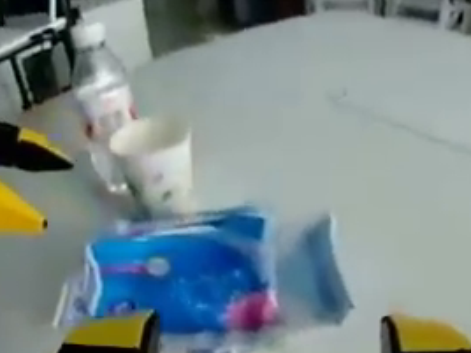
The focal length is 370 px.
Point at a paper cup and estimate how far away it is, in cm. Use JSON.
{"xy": [157, 181], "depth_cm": 29.9}
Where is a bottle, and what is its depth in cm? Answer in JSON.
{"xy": [101, 86], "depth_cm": 31.8}
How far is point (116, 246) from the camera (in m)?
0.24
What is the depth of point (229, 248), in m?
0.26
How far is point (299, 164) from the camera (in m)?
0.40
